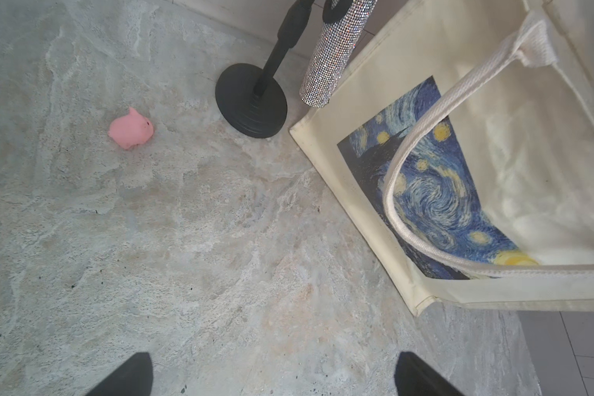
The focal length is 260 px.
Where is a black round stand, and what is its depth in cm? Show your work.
Location: (257, 115)
Edges: (220, 76), (282, 125)
Apparent size = √((282 - 220)² + (125 - 76)²) = 79 px
Actual size ≈ 11.0 cm
Distance = focal length · actual size / apparent size = 260 · 11.0 / 79 = 36.2 cm
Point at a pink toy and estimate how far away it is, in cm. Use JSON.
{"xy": [130, 129], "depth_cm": 28.5}
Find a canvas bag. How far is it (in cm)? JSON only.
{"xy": [523, 212], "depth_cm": 21.6}
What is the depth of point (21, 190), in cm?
24.6
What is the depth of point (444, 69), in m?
0.23
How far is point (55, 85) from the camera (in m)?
0.28
